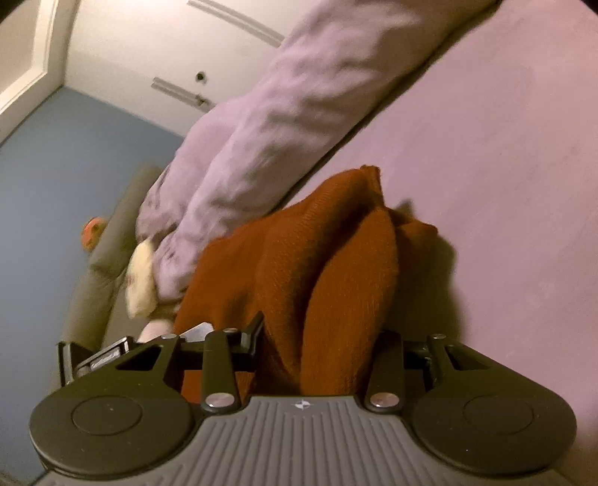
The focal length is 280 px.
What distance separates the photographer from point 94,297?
118.4 centimetres

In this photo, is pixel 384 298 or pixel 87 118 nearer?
pixel 384 298

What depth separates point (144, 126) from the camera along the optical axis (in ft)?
6.599

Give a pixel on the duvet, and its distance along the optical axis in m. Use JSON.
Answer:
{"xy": [299, 93], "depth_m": 0.306}

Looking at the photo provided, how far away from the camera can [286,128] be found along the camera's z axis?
1.125ft

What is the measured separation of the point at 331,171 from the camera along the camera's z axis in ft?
1.133

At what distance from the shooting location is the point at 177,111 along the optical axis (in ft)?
6.660

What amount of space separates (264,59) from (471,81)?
199.8cm

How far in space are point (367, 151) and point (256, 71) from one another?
6.458ft

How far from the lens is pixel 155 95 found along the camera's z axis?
73.54 inches

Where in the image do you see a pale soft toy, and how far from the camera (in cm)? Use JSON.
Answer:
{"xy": [139, 276], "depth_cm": 77.0}

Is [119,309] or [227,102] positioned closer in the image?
[227,102]

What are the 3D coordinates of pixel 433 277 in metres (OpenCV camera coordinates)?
(0.082, 0.016, 0.162)

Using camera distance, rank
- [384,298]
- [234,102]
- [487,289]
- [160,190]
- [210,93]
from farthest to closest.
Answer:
[210,93] > [160,190] > [234,102] > [487,289] > [384,298]

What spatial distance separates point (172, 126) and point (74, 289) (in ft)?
5.489

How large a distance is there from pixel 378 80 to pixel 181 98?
227.4 cm

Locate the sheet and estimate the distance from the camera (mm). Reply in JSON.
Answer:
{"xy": [504, 168], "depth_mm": 134}

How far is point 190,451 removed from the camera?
0.127ft

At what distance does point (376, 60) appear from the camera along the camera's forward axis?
0.796 ft

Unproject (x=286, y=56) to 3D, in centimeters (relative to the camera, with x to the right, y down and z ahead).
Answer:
(-2.3, -26.7, 31.4)
